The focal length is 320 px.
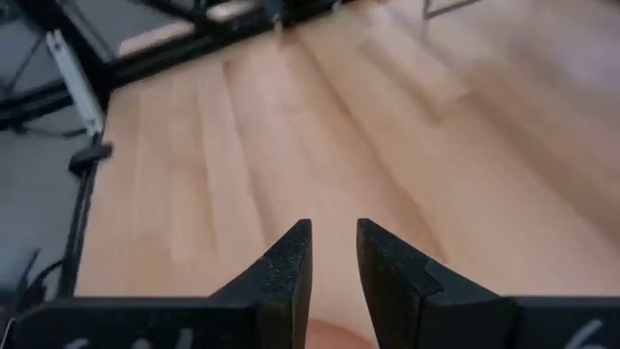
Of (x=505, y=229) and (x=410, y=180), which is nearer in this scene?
(x=505, y=229)

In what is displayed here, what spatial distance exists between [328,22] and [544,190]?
40.7cm

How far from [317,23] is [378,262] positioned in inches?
20.71

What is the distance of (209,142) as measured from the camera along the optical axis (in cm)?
39.9

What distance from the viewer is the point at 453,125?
13.04 inches

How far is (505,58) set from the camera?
1.238 ft

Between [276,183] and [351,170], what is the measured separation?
7.9cm

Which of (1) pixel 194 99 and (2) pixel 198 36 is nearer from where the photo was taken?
(1) pixel 194 99

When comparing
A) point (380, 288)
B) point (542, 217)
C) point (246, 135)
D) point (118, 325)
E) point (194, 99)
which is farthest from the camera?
point (194, 99)

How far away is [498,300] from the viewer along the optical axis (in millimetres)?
41

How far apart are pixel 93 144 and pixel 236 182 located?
10.12 inches

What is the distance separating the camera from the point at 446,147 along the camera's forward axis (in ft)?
1.036

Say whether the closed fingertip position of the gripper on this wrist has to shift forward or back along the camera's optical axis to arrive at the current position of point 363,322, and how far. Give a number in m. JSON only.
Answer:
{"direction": "forward", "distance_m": 0.124}

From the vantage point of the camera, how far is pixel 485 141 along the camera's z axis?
1.019 ft

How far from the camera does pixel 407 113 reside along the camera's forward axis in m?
0.356

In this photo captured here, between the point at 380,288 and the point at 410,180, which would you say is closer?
the point at 380,288

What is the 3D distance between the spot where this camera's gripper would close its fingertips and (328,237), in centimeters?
17.7

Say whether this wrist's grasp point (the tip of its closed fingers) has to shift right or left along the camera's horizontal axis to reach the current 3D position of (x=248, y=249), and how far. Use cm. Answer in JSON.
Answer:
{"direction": "left", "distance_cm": 6.7}

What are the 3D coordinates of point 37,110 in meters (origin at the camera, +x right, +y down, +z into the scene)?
(-0.458, -0.113, 0.525)

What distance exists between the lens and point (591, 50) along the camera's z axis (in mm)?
355

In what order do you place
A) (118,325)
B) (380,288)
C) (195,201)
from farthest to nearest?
1. (195,201)
2. (380,288)
3. (118,325)

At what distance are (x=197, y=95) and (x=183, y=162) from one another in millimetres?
135

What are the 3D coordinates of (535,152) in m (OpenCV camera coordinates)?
(0.210, -0.023, 0.290)

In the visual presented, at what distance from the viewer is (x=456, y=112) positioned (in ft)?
1.119

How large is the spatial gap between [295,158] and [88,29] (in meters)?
0.449

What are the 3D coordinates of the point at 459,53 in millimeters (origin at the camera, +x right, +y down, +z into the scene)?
(193, -158, 401)

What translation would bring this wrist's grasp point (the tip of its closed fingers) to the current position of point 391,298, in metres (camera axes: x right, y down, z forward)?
(0.009, 0.011, -0.033)
